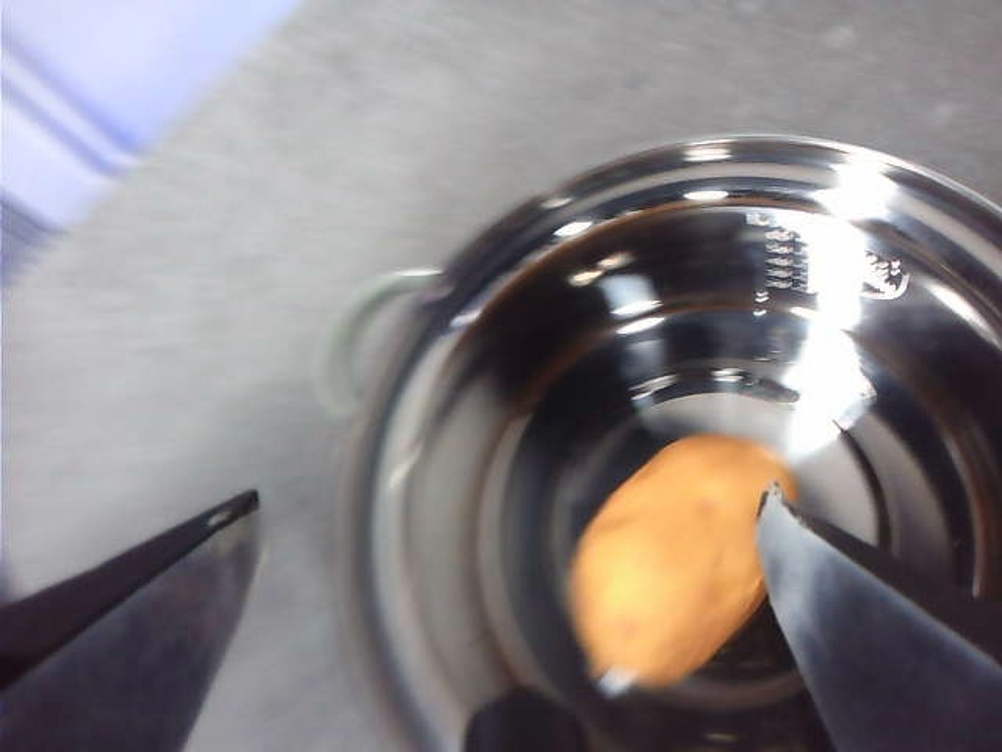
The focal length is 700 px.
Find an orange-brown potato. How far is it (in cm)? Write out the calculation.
Location: (666, 572)
Edges: (586, 651), (777, 459)
Size in pixels = sqrt((777 - 586)^2 + (651 - 459)^2) = 271 px
Physical size ≈ 9.2 cm
Depth = focal length * physical size / size in pixels = 700 * 9.2 / 271 = 23.8 cm
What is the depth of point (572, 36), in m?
0.483
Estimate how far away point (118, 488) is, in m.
0.454
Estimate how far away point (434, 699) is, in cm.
21.6
